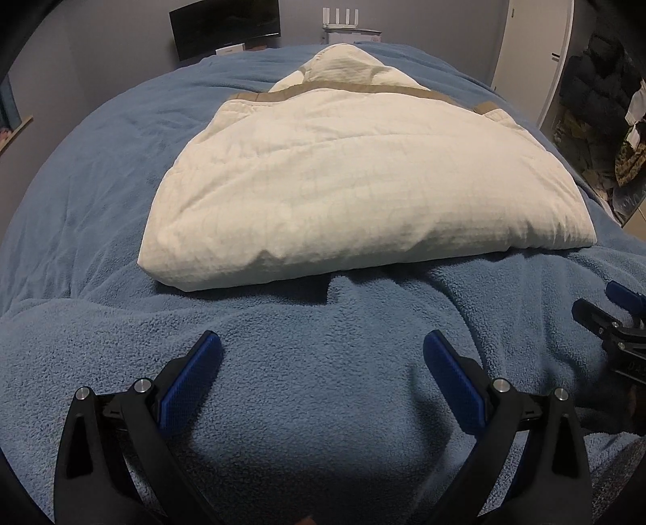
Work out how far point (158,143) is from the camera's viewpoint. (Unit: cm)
38.9
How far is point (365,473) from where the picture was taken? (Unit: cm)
11.4
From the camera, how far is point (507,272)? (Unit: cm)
18.5
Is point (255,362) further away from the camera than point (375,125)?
no
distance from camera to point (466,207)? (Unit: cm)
17.0
